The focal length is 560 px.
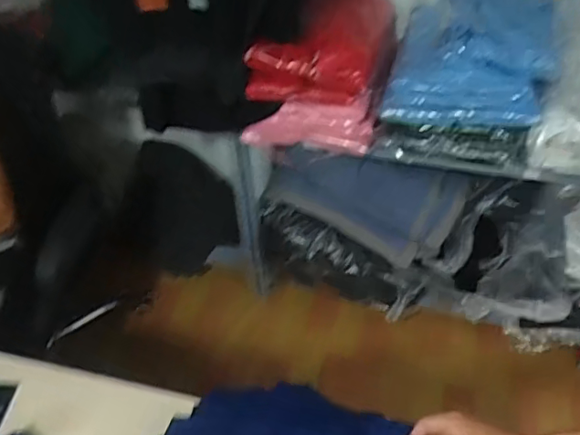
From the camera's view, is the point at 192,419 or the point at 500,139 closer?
the point at 192,419

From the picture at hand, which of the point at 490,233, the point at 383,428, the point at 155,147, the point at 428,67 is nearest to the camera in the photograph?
the point at 383,428

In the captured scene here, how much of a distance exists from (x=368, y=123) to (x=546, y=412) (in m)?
1.247

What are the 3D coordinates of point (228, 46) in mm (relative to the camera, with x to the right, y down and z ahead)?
(-128, -358, 1164)

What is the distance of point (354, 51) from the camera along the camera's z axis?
1.245m

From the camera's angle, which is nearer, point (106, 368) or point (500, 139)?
point (500, 139)

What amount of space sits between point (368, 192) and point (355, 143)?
0.243m

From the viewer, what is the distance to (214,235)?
2039 millimetres

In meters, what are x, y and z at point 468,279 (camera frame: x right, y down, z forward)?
(0.453, 0.157, 1.415)

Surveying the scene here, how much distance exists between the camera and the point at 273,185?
4.793 feet

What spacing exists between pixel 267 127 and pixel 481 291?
675 millimetres

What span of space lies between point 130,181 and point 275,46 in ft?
2.910

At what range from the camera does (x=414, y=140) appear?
3.988 feet

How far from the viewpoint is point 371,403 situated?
1.953 metres

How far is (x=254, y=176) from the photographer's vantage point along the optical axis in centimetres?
146.9

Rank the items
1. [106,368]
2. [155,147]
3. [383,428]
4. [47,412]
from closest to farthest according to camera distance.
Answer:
[383,428], [47,412], [106,368], [155,147]

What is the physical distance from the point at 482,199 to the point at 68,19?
1.069 m

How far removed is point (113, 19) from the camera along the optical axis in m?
1.121

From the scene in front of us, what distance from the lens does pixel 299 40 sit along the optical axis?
128.2cm

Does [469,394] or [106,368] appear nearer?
[106,368]

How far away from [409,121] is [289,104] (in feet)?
0.850

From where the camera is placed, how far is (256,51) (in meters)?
1.152

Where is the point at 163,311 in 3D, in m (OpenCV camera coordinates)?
(-0.420, 0.312, 1.856)
